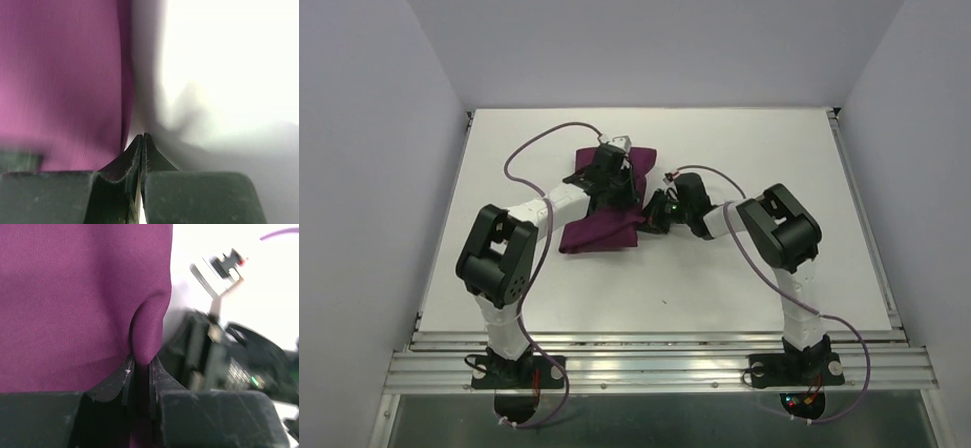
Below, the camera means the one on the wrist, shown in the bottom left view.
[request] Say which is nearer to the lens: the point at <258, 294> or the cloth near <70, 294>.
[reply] The cloth near <70, 294>.
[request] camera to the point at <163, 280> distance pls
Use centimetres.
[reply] About 12.3 cm.
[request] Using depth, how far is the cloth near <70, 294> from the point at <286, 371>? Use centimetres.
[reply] About 18.8 cm.
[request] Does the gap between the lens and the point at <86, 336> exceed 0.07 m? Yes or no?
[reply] Yes.
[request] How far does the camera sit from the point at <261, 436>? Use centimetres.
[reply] About 2.9 cm.
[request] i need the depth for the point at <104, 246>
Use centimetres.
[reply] About 12.7 cm.
